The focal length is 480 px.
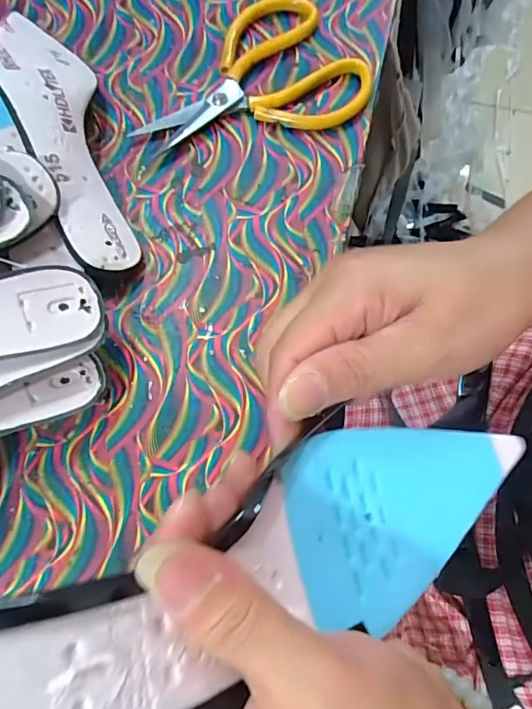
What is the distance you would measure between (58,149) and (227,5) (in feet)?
0.69

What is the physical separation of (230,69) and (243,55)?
0.059 feet

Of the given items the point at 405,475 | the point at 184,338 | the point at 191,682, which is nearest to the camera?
the point at 191,682

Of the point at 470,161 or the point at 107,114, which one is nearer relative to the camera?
the point at 107,114

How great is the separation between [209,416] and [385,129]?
0.41m

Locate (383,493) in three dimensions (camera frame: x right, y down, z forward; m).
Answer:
(0.048, 0.057, 0.190)

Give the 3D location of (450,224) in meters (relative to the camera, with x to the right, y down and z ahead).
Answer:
(0.431, -0.300, 1.143)

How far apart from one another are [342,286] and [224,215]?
216 millimetres

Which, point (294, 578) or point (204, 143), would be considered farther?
point (204, 143)

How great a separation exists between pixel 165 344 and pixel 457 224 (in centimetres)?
99.5

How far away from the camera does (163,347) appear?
0.34 m

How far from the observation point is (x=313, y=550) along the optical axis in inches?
6.82

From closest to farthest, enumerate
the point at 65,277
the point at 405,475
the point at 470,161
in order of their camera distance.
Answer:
the point at 405,475
the point at 65,277
the point at 470,161

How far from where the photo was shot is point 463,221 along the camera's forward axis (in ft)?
3.75

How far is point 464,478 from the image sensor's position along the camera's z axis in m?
0.20

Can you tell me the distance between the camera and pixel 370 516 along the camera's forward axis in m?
0.19

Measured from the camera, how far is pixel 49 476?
0.32 metres

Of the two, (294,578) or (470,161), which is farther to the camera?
(470,161)

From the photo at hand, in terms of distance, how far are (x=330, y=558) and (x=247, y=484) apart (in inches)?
1.69

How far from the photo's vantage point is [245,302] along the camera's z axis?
353 mm

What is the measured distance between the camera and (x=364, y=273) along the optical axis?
7.30 inches

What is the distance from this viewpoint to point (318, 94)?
0.41 m

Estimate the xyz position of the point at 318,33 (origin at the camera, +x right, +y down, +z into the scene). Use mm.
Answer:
(44, -270, 430)
